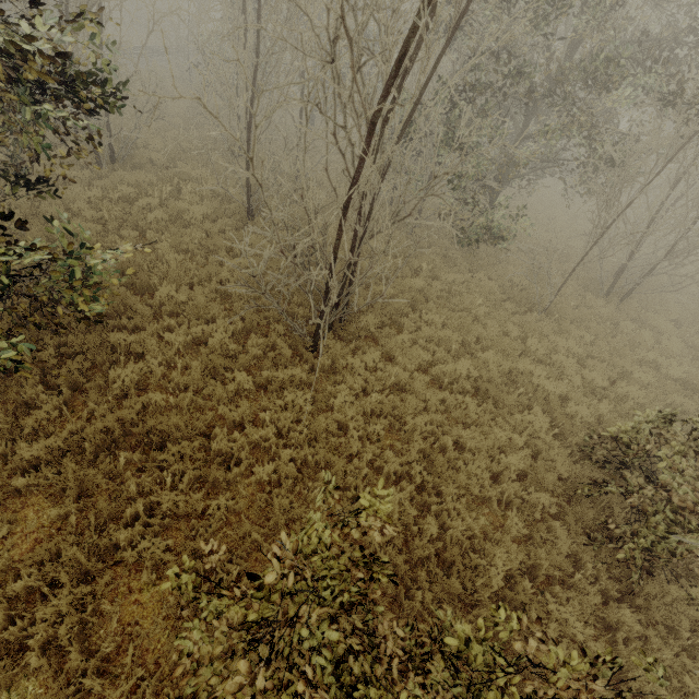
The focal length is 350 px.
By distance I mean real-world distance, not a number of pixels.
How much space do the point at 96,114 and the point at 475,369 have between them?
8519 mm

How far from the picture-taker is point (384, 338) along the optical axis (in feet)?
27.9

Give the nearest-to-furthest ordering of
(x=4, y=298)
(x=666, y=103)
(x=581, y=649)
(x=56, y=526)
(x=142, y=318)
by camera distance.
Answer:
1. (x=581, y=649)
2. (x=56, y=526)
3. (x=4, y=298)
4. (x=142, y=318)
5. (x=666, y=103)

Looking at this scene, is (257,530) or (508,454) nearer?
(257,530)

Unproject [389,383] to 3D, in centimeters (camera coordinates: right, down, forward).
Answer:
(83, 72, 731)

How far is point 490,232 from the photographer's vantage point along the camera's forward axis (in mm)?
11945

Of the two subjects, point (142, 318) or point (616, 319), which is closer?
point (142, 318)

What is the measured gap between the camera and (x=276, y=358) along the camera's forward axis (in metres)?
7.01

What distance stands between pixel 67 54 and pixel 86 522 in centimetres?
505

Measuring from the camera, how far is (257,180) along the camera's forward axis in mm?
4531

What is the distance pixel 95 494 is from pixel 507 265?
13.7 m

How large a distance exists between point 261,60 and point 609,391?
462 inches

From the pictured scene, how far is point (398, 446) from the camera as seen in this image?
241 inches

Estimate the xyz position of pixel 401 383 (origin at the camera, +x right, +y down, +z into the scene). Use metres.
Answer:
(1.11, 0.73, 7.46)

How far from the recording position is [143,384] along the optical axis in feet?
20.5

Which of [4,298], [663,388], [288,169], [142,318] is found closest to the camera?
[4,298]

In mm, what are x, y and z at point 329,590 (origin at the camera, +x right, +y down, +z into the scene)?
(-120, 1432, 2078)

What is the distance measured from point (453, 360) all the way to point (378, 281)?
11.4ft

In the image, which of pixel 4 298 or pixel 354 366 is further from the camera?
pixel 354 366

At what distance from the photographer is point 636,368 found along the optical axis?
9.43 metres

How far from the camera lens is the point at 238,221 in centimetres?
1128

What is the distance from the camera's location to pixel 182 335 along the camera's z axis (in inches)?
268

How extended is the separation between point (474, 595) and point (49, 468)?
5.83 metres
